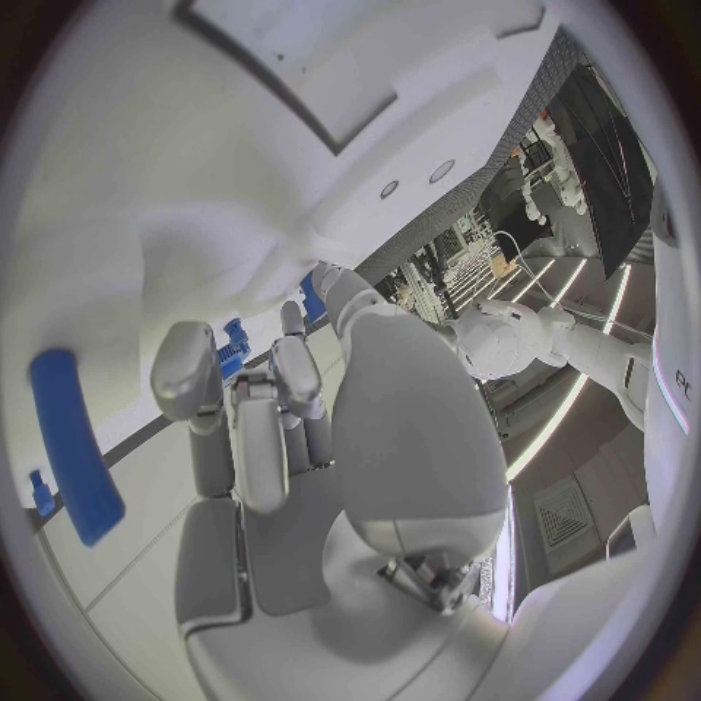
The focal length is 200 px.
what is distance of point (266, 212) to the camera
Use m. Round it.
0.07 metres
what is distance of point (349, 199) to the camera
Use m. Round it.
0.09 metres
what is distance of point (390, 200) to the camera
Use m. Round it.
0.12 metres
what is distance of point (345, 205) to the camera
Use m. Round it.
0.09 metres
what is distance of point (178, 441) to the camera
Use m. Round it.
0.81 metres
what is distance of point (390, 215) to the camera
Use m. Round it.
0.14 metres
